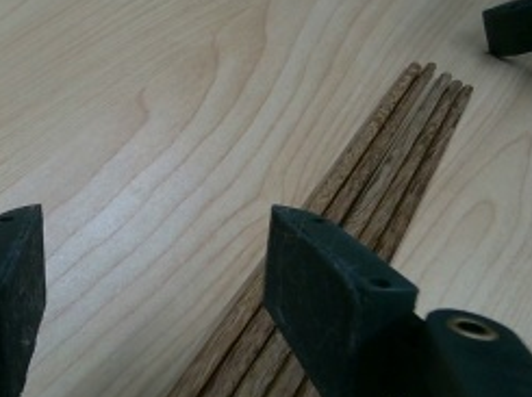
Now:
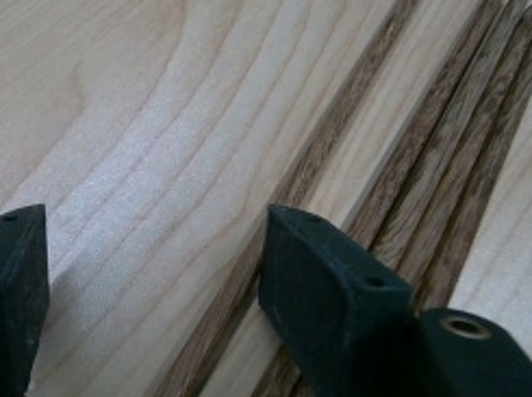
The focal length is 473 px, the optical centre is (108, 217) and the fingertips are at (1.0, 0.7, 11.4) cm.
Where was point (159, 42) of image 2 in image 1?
[200, 80]
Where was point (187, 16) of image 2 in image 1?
[219, 65]
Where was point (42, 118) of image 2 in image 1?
[119, 122]
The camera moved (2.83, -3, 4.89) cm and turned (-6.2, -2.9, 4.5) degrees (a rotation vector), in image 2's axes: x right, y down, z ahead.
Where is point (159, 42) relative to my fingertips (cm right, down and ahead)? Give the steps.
In image 1: (200, 80)
Lens distortion: small
With the camera's turn undone = (200, 80) rotated by (6.2, 2.9, -4.5) degrees = (216, 12)
Parallax in x = 216 - 159 = 57 px
Pixels from centre = 216 - 108 = 108 px
Depth = (focal length · move right - pixels from centre · move ahead) / parallax = (473 · 2.83 - 108 · 4.89) / 57 = (1338.59 - 528.12) / 57 = 810.47 / 57 = 14.2 cm
Right of the camera = (x - centre x) · depth / focal length = (159 - 108) · 14.2 / 473 = 1.5 cm
Down from the camera = (y - centre y) · depth / focal length = (42 - 217) · 14.2 / 473 = -5.3 cm
From the fingertips = (right, down, depth) - fingertips = (1.5, -5.3, 14.2) - (1.0, 0.7, 11.4) = (0.5, -6.0, 2.8) cm
Between the fingers? no
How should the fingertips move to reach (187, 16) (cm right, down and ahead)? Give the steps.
In image 1: (219, 65)
Lens distortion: small
With the camera's turn undone = (219, 65) rotated by (6.2, 2.9, -4.5) degrees = (235, -6)
Parallax in x = 235 - 187 = 48 px
Pixels from centre = 235 - 108 = 127 px
Depth = (focal length · move right - pixels from centre · move ahead) / parallax = (473 · 2.83 - 127 · 4.89) / 48 = (1338.59 - 621.03) / 48 = 717.56 / 48 = 14.9 cm
Right of the camera = (x - centre x) · depth / focal length = (187 - 108) · 14.9 / 473 = 2.5 cm
Down from the camera = (y - centre y) · depth / focal length = (16 - 217) · 14.9 / 473 = -6.3 cm
From the fingertips = (right, down, depth) - fingertips = (2.5, -6.3, 14.9) - (1.0, 0.7, 11.4) = (1.5, -7.0, 3.5) cm
Between the fingers? no
